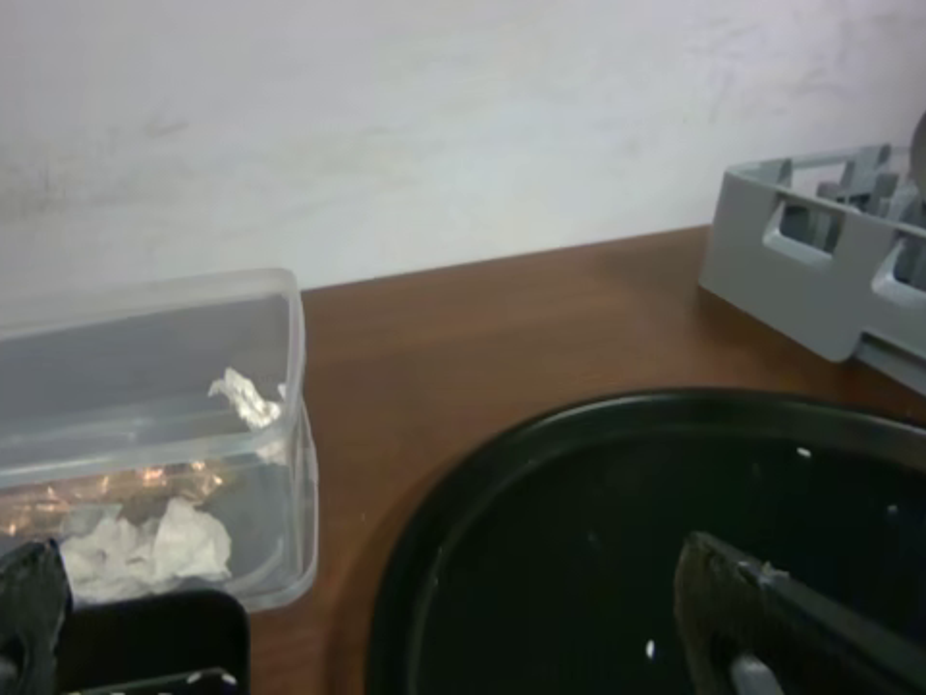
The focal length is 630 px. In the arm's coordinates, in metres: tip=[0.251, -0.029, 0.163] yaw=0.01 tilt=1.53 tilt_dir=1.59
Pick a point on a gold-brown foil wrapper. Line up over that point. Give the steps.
Gold-brown foil wrapper: pixel (66, 504)
Going straight down, the gripper lands: below the picture
Offset right in the picture ~ -0.177 m
Offset up in the picture ~ 0.184 m
Picture right, in the arm's axes = (cos(yaw), sin(yaw)) = (cos(0.01), sin(0.01)) = (1.000, 0.010)
Picture up, in the arm's axes = (-sin(yaw), cos(yaw)) = (-0.010, 1.000)
Move = offset right * picture right + offset up * picture up = -0.177 * (1.000, 0.010) + 0.184 * (-0.010, 1.000) = (-0.179, 0.182) m
Goal = tip + move = (0.251, -0.029) + (-0.179, 0.182) = (0.072, 0.153) m
Length of the move = sqrt((-0.179)**2 + 0.182**2) = 0.255 m
Lined up to begin with (within 0.02 m)? 0.255 >= 0.02, so no
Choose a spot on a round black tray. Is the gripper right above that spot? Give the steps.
Round black tray: pixel (627, 504)
Going straight down, the gripper lands: below the picture
Offset right in the picture ~ 0.122 m
Offset up in the picture ~ 0.189 m
Picture right, in the arm's axes = (cos(yaw), sin(yaw)) = (cos(0.01), sin(0.01)) = (1.000, 0.010)
Picture up, in the arm's axes = (-sin(yaw), cos(yaw)) = (-0.010, 1.000)
Move = offset right * picture right + offset up * picture up = 0.122 * (1.000, 0.010) + 0.189 * (-0.010, 1.000) = (0.120, 0.190) m
Goal = tip + move = (0.251, -0.029) + (0.120, 0.190) = (0.371, 0.161) m
Length of the move = sqrt(0.120**2 + 0.190**2) = 0.225 m
Lined up (within 0.02 m)? 0.225 >= 0.02, so no
